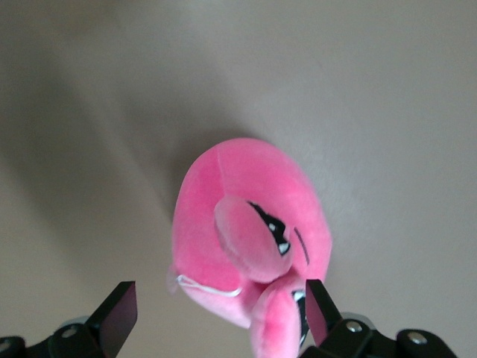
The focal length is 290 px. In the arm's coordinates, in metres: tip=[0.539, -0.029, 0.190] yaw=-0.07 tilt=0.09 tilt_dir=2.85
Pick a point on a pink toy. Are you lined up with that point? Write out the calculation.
Pink toy: at (250, 234)
Going straight down, the gripper lands at: (230, 256)
Gap right in the picture ≈ 0.017 m
Gap up in the picture ≈ 0.027 m
Picture right, in the arm's axes = (cos(yaw), sin(yaw)) = (cos(-0.07), sin(-0.07)) = (0.998, -0.070)
Picture up, in the arm's axes = (-sin(yaw), cos(yaw)) = (0.070, 0.998)
Move = gap right × picture right + gap up × picture up = 0.017 × (0.998, -0.070) + 0.027 × (0.070, 0.998) = (0.019, 0.026) m
Target = tip + move = (0.539, -0.029) + (0.019, 0.026) = (0.558, -0.003) m
Length of the move = √(0.019² + 0.026²) = 0.032 m
Lined up (within 0.02 m)? 0.032 ≥ 0.02, so no
